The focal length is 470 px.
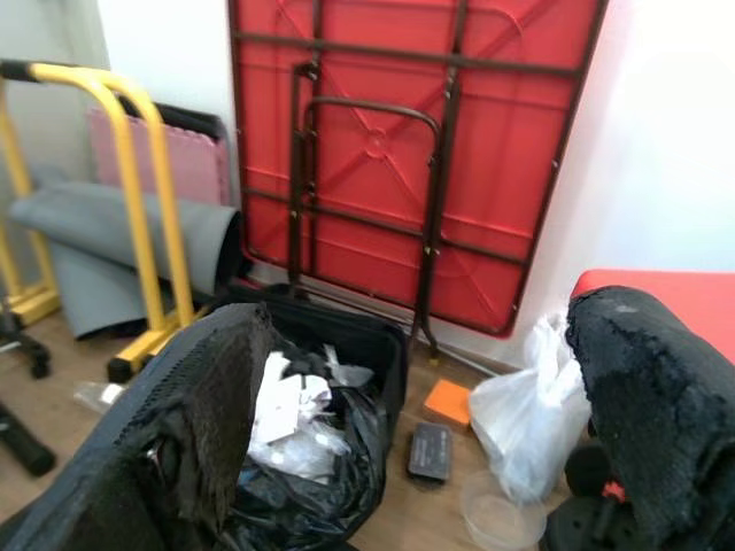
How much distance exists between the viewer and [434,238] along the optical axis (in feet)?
3.63

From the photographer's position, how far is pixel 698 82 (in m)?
0.89

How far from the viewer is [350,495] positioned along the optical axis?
2.599ft

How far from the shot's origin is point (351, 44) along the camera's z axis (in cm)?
106.5

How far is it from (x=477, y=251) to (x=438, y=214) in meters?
0.15

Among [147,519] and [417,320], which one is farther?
[417,320]

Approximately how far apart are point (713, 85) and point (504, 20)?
0.41 meters

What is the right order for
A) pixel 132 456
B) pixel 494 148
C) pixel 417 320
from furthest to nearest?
pixel 417 320
pixel 494 148
pixel 132 456

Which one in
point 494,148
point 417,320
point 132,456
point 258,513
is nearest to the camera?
point 132,456

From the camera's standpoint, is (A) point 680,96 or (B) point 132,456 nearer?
(B) point 132,456

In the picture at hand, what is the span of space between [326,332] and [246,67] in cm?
72.4

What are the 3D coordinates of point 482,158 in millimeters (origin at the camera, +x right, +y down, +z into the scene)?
(258, -251, 1044)

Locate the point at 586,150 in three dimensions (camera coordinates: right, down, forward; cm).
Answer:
(47.8, -26.3, 101.5)

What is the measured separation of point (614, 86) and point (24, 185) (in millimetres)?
1544

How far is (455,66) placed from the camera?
985 millimetres

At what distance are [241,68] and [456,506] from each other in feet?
3.90

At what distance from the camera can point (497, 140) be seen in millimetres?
1015

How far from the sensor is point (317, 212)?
129.6cm

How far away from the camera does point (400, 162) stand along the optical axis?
113.1 centimetres

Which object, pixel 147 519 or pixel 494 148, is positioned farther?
pixel 494 148

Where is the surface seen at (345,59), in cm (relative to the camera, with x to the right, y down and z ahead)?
(-5.3, -49.6, 108.7)

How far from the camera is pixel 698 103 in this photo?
2.963 ft

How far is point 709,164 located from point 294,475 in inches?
39.71
